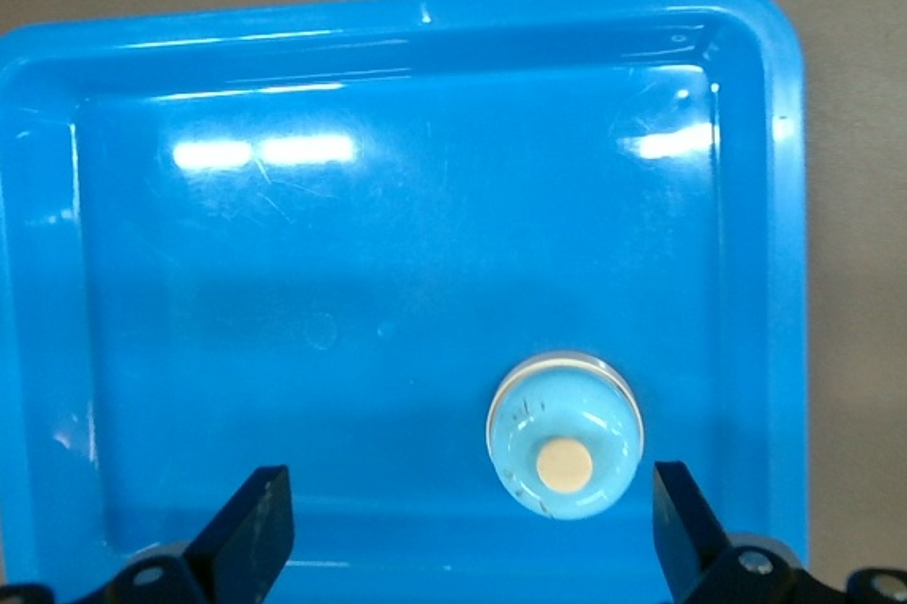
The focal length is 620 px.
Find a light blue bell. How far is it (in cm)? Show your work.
Pixel: (564, 460)
Opposite edges: (565, 352), (565, 518)
Apparent size = 518 - 352 = 166 px
True size: about 6.2 cm
Distance from the camera = focal length * true size / apparent size = 620 * 6.2 / 166 = 23.2 cm
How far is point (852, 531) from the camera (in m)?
0.254
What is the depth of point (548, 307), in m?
0.257
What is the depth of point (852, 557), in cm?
25.4
